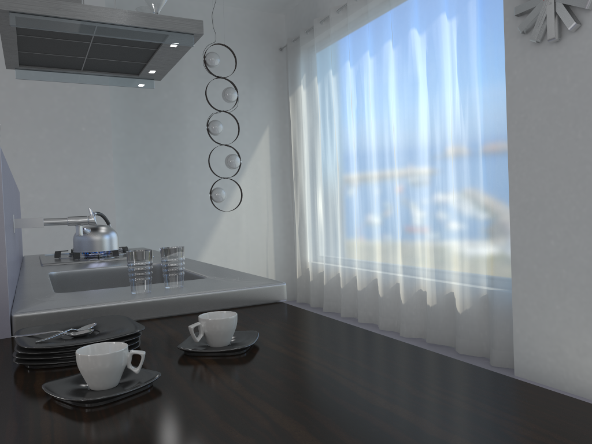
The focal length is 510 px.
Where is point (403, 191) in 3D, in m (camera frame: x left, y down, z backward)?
(-0.89, -0.26, -4.26)

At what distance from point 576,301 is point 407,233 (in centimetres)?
155

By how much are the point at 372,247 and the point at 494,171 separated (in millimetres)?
1606

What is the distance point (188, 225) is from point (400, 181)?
2.56m

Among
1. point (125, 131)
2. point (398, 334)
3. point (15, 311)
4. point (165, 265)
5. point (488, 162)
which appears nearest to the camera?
point (15, 311)

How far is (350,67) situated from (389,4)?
26.8 inches

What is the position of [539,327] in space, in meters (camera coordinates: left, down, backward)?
(-1.48, 0.64, -3.12)

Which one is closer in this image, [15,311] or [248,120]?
[15,311]

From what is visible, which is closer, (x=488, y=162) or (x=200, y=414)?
(x=200, y=414)

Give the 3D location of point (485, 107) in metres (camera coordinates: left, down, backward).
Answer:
(-1.28, -0.77, -3.46)

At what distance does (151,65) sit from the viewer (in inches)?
122

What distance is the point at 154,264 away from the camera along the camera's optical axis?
2342mm

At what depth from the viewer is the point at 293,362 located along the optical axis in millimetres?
914

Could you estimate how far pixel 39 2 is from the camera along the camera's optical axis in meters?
2.26

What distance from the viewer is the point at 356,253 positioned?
494 cm

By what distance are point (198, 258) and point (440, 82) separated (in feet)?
10.6

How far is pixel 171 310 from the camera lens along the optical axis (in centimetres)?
137

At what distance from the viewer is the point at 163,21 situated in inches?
98.6

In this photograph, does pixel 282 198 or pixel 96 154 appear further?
pixel 282 198

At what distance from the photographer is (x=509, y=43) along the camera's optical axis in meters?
3.22

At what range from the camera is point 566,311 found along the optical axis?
116 inches

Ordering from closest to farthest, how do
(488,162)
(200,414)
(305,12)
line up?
(200,414)
(488,162)
(305,12)

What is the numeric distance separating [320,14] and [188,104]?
1.74 m
